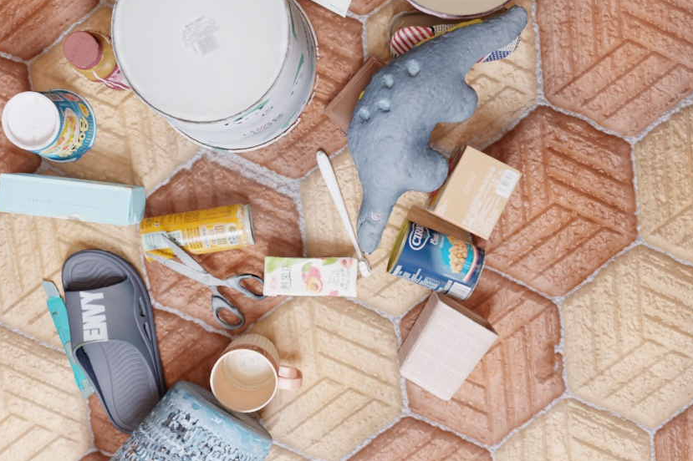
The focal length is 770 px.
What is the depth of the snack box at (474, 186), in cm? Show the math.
Edges: (490, 156), (455, 225)
Physical size parallel to the image plane ≈ 9.9 cm
Apparent size = sqrt((490 - 455)^2 + (225 - 156)^2) = 77 px
Distance from the camera = focal length * physical size / apparent size = 770 * 9.9 / 77 = 99.0 cm
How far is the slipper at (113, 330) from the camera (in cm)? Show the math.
Edges: (99, 249), (129, 432)
Physical size parallel to the image plane ≈ 24.8 cm
Apparent size = sqrt((129 - 99)^2 + (432 - 249)^2) = 185 px
Distance from the camera = focal length * physical size / apparent size = 770 * 24.8 / 185 = 103.2 cm
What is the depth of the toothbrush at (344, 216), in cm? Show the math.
Edges: (319, 150), (368, 277)
Physical size parallel to the image plane ≈ 18.1 cm
Apparent size = sqrt((368 - 319)^2 + (277 - 150)^2) = 136 px
Distance from the camera = focal length * physical size / apparent size = 770 * 18.1 / 136 = 102.5 cm
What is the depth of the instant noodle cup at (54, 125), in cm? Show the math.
Edges: (1, 125), (96, 125)
Physical size parallel to the image plane ≈ 11.9 cm
Apparent size = 96 - 1 = 95 px
Distance from the camera = focal length * physical size / apparent size = 770 * 11.9 / 95 = 96.5 cm
